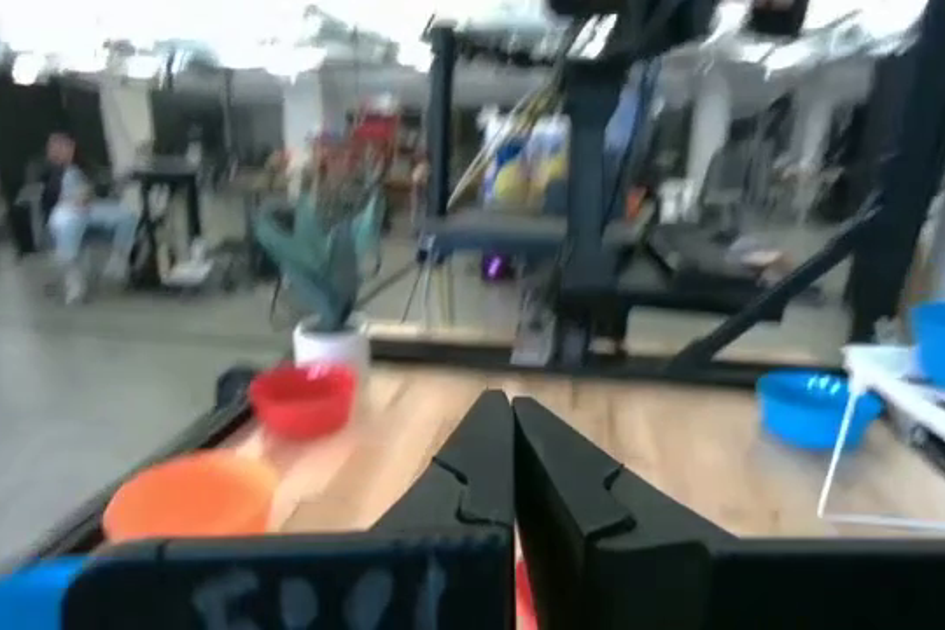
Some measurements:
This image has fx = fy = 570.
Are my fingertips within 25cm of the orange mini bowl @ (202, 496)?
Nope.
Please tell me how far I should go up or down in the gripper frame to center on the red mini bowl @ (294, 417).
19.8cm down.
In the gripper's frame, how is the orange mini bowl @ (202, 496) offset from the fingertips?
20.4cm left, then 20.7cm down, then 24.8cm forward.
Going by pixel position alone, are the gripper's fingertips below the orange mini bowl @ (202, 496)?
Nope.
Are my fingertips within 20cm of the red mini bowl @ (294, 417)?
Nope.
